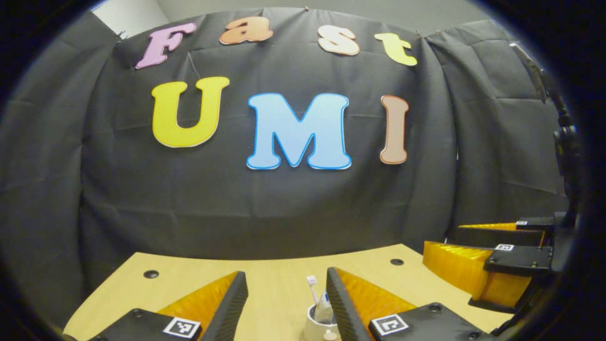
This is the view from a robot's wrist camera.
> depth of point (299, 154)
0.627m
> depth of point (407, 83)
0.661m
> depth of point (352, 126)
0.660m
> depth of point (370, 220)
0.710m
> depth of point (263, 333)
0.295m
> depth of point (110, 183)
0.489m
